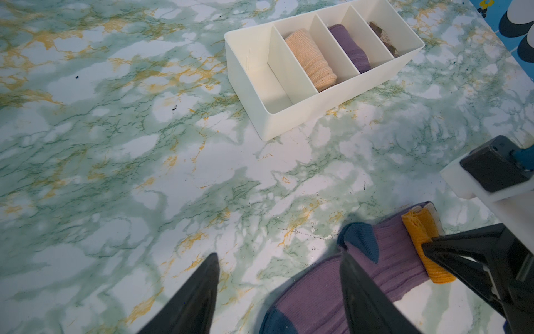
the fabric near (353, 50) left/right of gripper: right
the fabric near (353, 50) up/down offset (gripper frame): up 9.2cm
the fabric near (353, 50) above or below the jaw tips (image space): above
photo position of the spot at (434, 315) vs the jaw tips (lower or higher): lower
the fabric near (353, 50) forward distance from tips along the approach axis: 25.2cm
